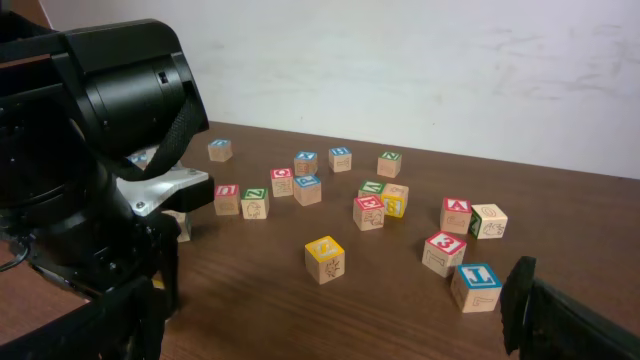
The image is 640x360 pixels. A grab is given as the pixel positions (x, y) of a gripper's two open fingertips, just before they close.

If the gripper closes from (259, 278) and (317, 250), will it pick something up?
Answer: No

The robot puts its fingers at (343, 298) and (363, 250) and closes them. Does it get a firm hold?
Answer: No

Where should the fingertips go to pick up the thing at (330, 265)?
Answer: [[293, 278], [352, 254]]

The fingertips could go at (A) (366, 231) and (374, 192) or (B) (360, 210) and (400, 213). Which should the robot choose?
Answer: A

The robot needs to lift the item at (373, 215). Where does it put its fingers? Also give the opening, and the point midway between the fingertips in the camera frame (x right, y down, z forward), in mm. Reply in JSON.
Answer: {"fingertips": [[347, 208], [414, 215]], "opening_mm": 86, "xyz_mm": [82, 43, 423]}

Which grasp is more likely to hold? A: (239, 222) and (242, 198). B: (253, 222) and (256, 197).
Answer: B

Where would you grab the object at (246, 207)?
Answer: [[253, 224], [269, 195]]

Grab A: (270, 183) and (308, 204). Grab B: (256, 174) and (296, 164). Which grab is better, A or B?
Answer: A

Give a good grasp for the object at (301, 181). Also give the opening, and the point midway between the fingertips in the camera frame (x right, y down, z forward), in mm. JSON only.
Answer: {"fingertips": [[266, 192], [325, 192]], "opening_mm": 87, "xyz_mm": [-31, 20, 470]}

